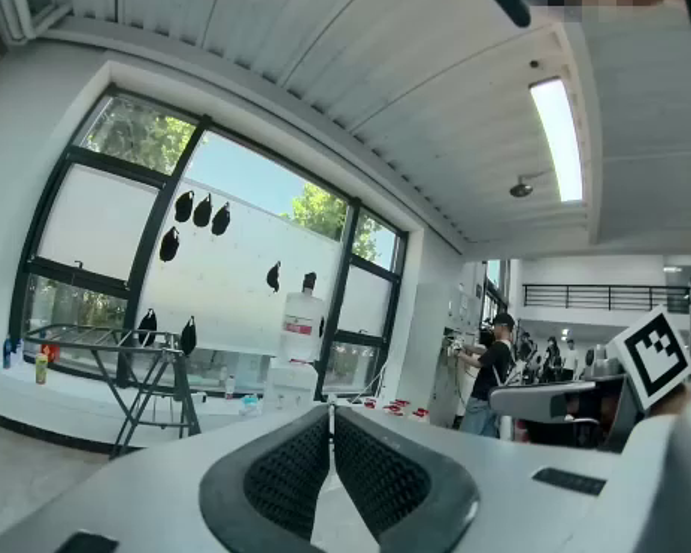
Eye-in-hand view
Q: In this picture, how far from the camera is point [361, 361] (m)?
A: Depth: 2.525m.
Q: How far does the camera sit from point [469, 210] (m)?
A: Close to 2.682m.
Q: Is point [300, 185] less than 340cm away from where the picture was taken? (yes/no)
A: yes
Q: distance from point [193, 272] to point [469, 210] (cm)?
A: Around 307.4cm, point to point.
